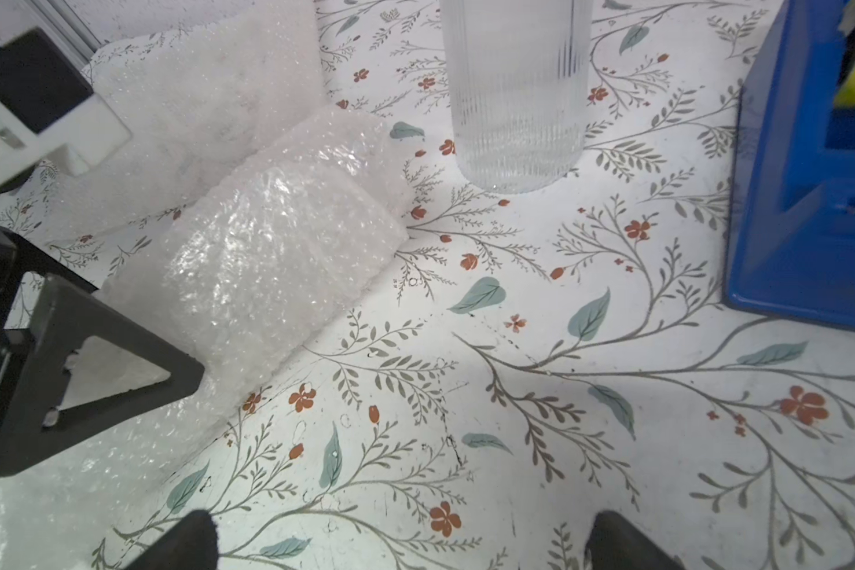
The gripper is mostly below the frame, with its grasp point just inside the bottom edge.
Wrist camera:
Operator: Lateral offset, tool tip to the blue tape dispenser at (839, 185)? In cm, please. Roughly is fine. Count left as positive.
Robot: -15
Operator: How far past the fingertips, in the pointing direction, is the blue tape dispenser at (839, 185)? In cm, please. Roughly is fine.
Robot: 8
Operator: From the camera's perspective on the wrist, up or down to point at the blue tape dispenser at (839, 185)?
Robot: up
